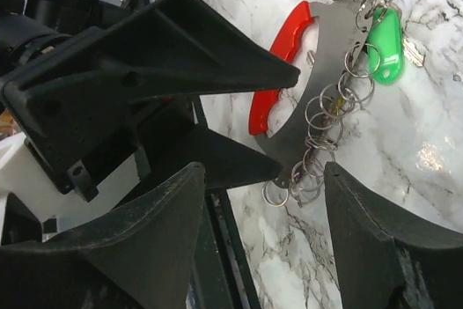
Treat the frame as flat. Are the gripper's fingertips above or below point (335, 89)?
The gripper's fingertips appear below point (335, 89) in the frame.
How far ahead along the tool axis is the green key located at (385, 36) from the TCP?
Moving straight along its axis, the tool tip reaches the level of the green key located at (385, 36) after 10.0 centimeters.
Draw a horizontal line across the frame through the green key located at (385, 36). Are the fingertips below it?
Yes.
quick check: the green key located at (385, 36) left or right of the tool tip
From the hand's current position, the green key located at (385, 36) is to the right.
